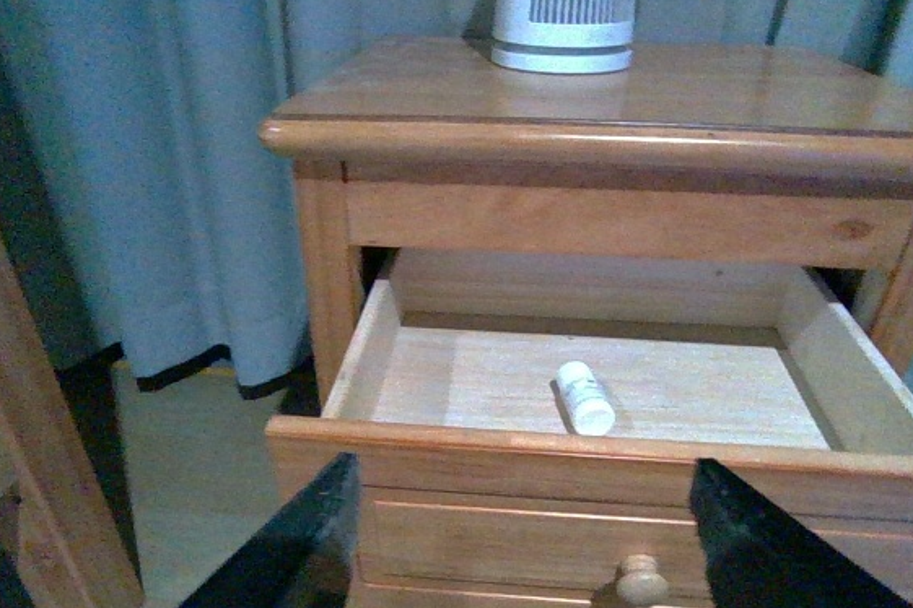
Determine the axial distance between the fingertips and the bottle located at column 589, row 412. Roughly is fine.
27cm.
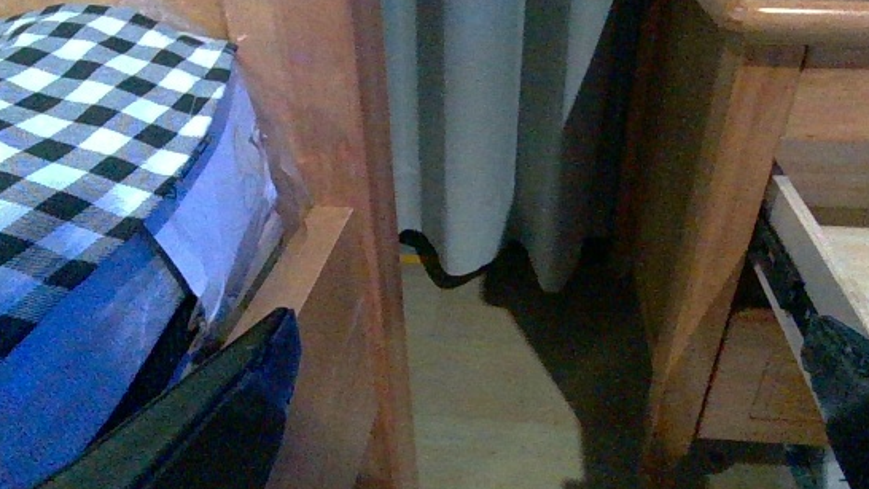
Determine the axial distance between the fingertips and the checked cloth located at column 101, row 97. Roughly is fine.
15cm.
